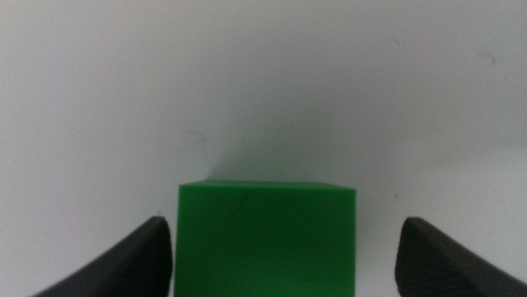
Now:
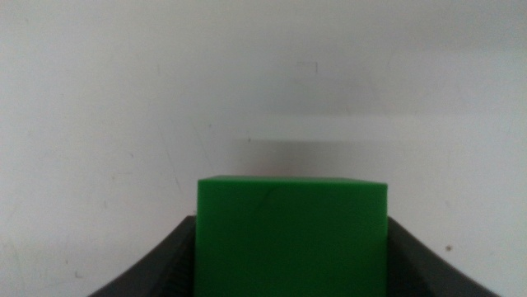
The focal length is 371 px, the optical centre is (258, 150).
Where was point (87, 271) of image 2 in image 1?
out of view
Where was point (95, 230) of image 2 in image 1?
out of view
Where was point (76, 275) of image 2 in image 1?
out of view
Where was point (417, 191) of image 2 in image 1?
out of view
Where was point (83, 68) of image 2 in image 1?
out of view
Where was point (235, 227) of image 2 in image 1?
moved
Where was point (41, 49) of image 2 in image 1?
out of view
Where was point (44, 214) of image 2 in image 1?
out of view
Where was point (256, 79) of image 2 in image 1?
out of view
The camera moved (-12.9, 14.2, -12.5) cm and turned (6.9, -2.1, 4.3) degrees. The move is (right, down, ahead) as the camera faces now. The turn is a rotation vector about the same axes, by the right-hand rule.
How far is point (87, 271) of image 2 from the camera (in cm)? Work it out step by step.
Match in image 1: out of view, so can't triangulate
Depth by eye ≈ 24.2 cm
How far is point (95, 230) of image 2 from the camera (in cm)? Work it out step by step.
Match in image 1: out of view, so can't triangulate
Depth by eye ≈ 24.6 cm
